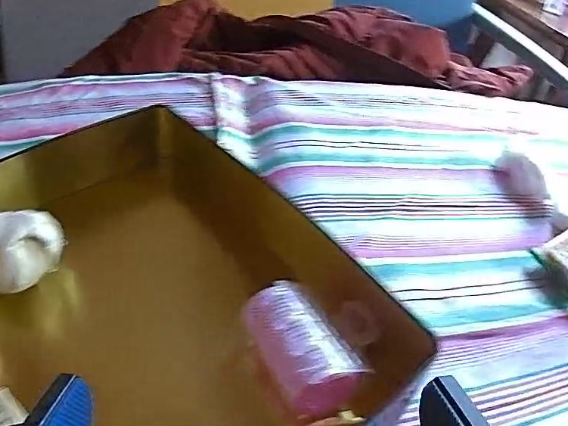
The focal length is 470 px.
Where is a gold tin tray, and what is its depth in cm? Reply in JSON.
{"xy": [182, 144], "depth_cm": 34.6}
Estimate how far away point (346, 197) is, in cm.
36.1
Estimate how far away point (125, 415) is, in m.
0.23
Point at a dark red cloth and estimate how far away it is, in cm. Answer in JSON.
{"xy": [296, 38], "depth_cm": 60.5}
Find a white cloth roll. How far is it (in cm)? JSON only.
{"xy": [4, 250], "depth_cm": 25.3}
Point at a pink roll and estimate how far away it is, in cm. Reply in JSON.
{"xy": [307, 352], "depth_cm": 20.8}
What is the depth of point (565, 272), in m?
0.30
